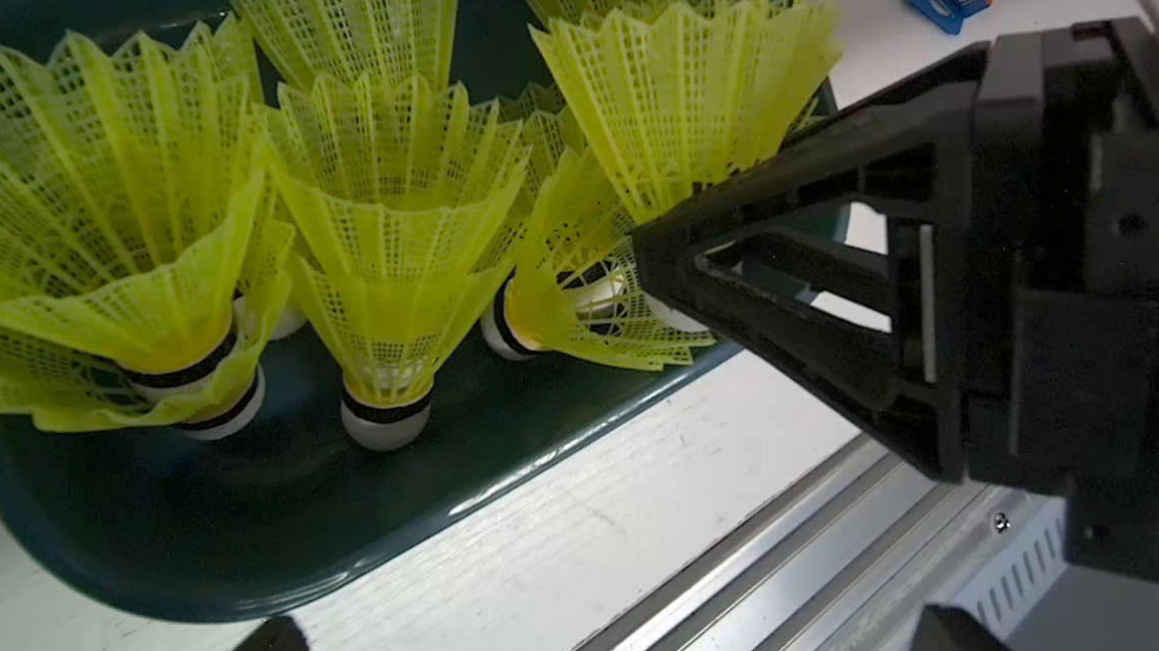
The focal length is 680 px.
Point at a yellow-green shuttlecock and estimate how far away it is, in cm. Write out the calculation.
Pixel: (689, 90)
Edge pixels: (581, 130), (833, 3)
Size in pixels = sqrt((833 - 581)^2 + (130 - 3)^2) = 282 px
Actual size ≈ 7.1 cm
Distance from the camera = focal length * actual size / size in pixels = 680 * 7.1 / 282 = 17.1 cm
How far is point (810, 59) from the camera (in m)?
0.17
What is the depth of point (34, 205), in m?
0.14
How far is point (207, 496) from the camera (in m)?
0.18
